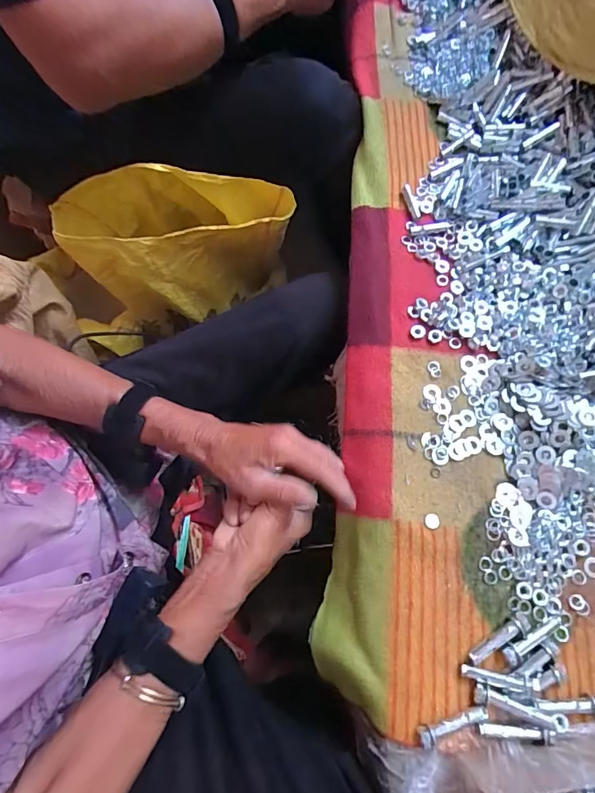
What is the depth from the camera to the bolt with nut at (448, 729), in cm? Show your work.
Opposite edges: (418, 741), (488, 714)
True size across the line of sight ≈ 5.9 cm
Size in the image = sqrt((488 - 418)^2 + (741 - 714)^2) = 75 px
Focal length ≈ 430 px
Distance = focal length * true size / size in the image = 430 * 5.9 / 75 = 33.8 cm
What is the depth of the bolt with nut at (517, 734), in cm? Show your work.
Opposite edges: (477, 728), (555, 738)
True size across the line of sight ≈ 6.1 cm
Size in the image = sqrt((555 - 477)^2 + (738 - 728)^2) = 79 px
Distance = focal length * true size / size in the image = 430 * 6.1 / 79 = 33.2 cm
